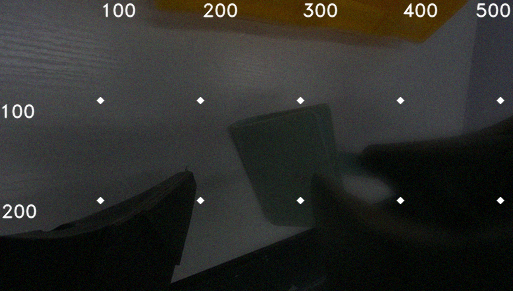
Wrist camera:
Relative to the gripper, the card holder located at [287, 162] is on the right.
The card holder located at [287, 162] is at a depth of 20.8cm.
